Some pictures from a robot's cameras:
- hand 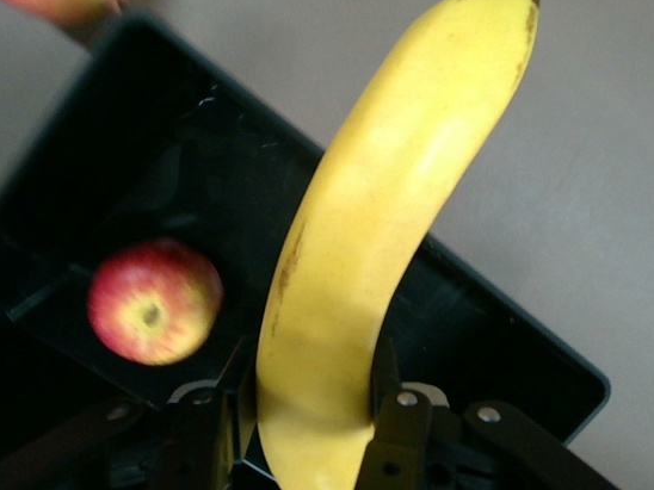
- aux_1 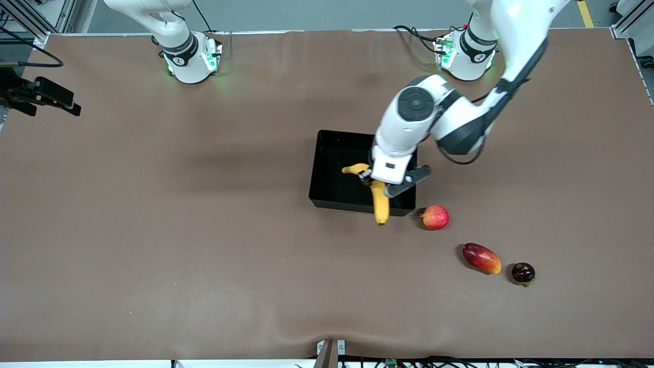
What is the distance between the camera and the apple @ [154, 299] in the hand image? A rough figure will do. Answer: The apple @ [154, 299] in the hand image is at a depth of 25 cm.
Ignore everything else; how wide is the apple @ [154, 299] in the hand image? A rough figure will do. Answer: From the image, the width of the apple @ [154, 299] in the hand image is estimated at 7 cm.
